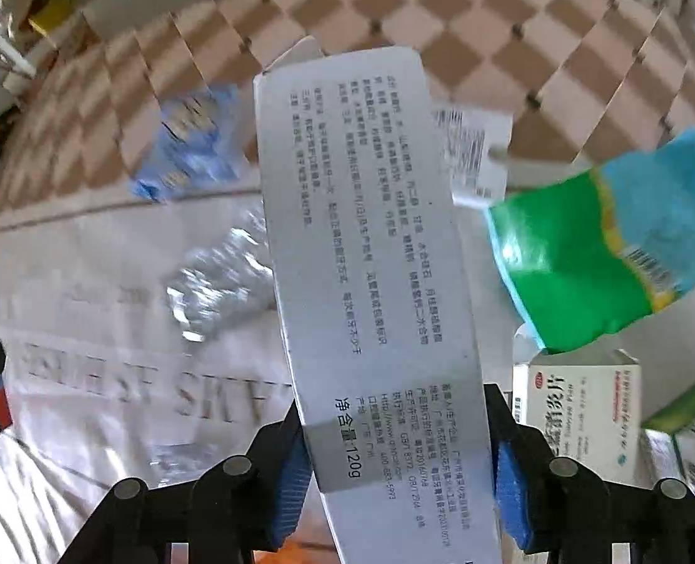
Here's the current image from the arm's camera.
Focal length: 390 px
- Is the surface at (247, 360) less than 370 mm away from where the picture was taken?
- Yes.
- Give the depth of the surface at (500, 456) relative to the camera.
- 88 mm.
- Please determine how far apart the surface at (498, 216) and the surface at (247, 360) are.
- 158 mm.
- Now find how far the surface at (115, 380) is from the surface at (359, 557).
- 216 mm.
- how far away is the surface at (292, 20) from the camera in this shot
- 277 mm.
